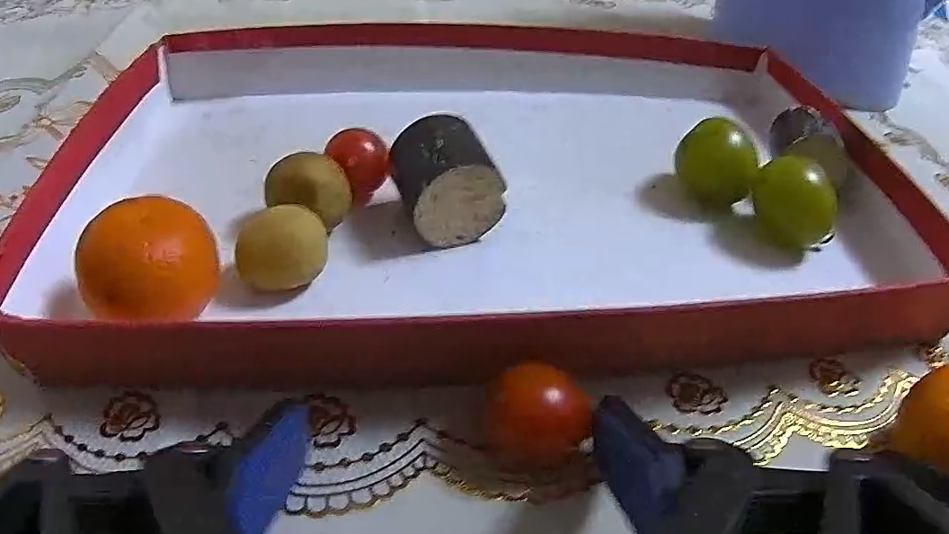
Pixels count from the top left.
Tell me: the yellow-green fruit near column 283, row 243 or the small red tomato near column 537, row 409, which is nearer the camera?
small red tomato
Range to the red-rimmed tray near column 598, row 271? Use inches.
8.8
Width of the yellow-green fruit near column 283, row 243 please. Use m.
0.029
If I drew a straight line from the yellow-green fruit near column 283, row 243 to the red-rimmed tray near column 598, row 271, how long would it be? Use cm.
10.3
